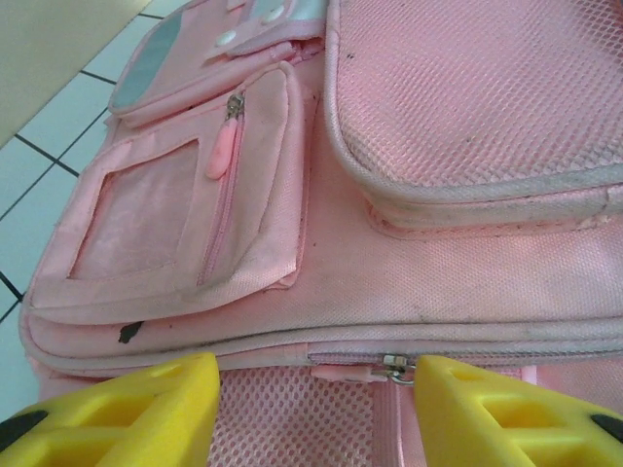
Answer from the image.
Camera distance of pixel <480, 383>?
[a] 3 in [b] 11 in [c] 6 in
[a] 3 in
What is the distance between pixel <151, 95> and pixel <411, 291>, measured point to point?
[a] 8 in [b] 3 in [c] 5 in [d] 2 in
[a] 8 in
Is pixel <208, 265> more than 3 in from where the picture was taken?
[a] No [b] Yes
[b] Yes
